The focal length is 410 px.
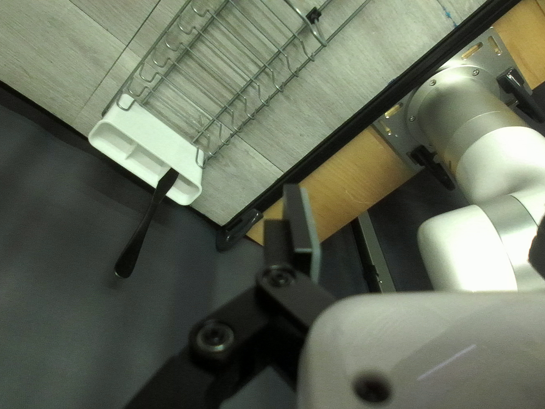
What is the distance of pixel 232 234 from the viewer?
701 mm

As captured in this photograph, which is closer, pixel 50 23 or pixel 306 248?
pixel 306 248

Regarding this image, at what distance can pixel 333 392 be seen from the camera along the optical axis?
6.7 cm

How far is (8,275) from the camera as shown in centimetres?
45.2

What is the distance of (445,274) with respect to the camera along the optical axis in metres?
0.376

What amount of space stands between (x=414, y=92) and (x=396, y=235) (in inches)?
15.99

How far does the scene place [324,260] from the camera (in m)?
0.851

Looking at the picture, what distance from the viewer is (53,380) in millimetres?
410

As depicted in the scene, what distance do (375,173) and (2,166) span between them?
0.549m

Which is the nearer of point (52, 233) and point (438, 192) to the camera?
point (52, 233)

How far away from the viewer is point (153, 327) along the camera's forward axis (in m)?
0.523

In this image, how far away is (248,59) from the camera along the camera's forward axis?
1.790 feet

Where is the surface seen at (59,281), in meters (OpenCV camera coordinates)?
(-0.259, 0.093, 0.485)

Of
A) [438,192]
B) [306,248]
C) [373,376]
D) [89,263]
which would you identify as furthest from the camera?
[438,192]

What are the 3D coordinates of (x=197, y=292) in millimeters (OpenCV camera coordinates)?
(-113, 132, 609)

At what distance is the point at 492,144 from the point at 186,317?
1.421 feet

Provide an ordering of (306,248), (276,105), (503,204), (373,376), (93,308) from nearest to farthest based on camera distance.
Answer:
(373,376), (306,248), (503,204), (93,308), (276,105)

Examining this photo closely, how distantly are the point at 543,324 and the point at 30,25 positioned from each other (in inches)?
24.15

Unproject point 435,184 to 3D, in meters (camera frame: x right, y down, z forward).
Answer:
(0.361, -0.043, 0.922)

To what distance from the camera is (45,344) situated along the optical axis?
42.9cm

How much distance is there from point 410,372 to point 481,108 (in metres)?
0.473

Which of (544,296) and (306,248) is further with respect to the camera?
(306,248)

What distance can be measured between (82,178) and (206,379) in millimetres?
597
